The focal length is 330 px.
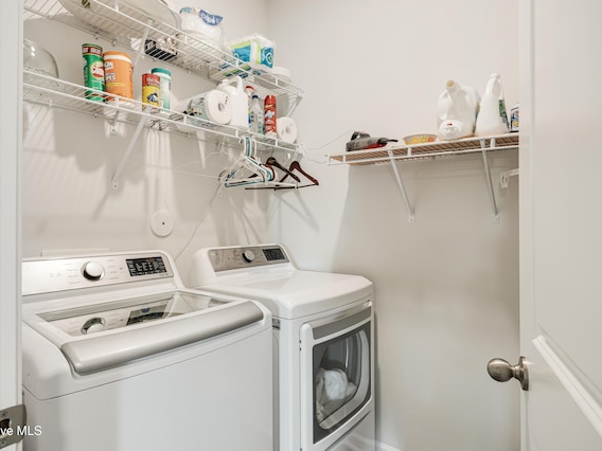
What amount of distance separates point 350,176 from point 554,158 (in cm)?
145

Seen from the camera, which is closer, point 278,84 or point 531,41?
point 531,41

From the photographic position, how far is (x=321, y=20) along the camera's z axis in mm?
2073

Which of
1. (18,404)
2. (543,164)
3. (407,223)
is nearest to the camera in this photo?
(18,404)

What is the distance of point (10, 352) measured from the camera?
1.55 feet

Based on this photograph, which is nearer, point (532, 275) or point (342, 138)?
point (532, 275)

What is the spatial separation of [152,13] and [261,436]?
5.33 ft

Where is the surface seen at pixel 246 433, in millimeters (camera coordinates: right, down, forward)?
(-174, 657, 1034)

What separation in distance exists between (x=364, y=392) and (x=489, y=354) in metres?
0.62

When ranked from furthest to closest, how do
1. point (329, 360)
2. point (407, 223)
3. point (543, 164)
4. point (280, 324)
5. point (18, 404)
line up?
point (407, 223) > point (329, 360) > point (280, 324) > point (543, 164) > point (18, 404)

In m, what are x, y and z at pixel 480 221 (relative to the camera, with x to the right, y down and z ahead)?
(0.84, -0.02, 1.60)

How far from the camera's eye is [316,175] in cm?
210

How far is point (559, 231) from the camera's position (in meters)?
0.53

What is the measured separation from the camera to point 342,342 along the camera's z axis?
1577 mm

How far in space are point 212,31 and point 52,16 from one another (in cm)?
64

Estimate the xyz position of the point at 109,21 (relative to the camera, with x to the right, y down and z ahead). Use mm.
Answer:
(-800, -851, 1341)

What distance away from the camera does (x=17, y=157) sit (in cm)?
49

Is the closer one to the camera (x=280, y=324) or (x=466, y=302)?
(x=280, y=324)

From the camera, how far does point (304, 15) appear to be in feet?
7.04

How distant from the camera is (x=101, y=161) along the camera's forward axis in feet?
4.74

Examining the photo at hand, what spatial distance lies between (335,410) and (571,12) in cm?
156

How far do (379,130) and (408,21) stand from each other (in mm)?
569

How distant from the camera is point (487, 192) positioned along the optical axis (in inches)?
62.3
